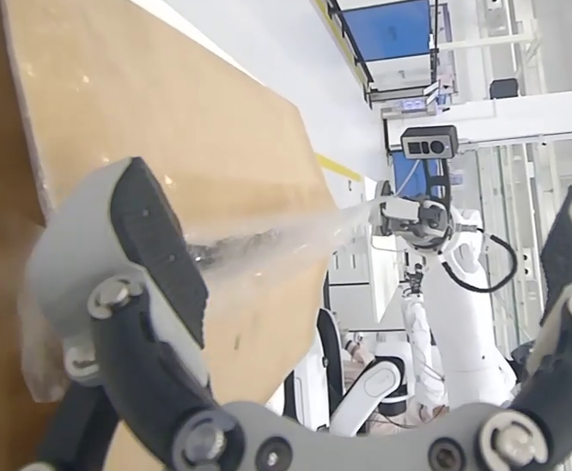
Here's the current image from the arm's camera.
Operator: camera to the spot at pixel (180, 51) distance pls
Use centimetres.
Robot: Close to 22.0 centimetres.
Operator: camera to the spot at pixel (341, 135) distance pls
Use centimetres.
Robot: Close to 421.5 centimetres.
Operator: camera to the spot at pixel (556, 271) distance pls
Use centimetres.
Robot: Close to 9.6 centimetres.
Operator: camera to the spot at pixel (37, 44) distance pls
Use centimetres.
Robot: Close to 14.4 centimetres.
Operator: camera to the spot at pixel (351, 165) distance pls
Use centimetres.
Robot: Close to 461.5 centimetres.
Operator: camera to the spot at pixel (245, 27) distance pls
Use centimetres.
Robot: Close to 214.8 centimetres.
